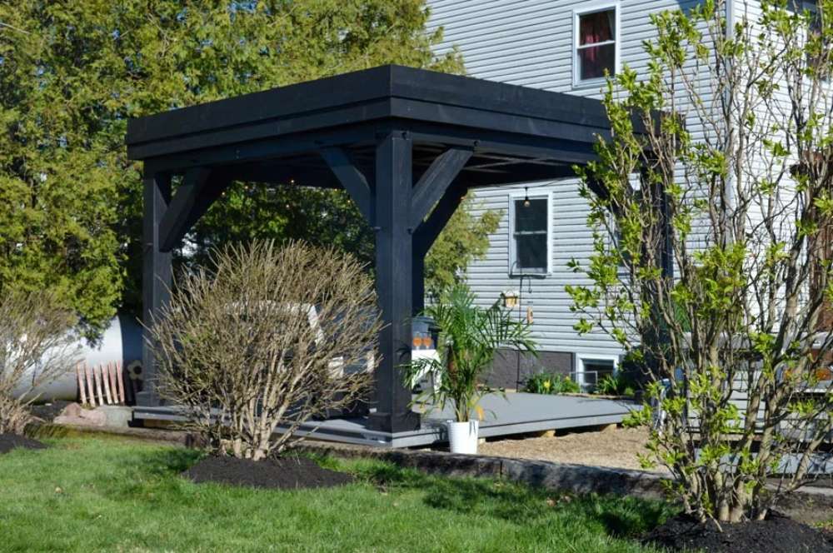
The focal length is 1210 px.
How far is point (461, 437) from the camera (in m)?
10.938
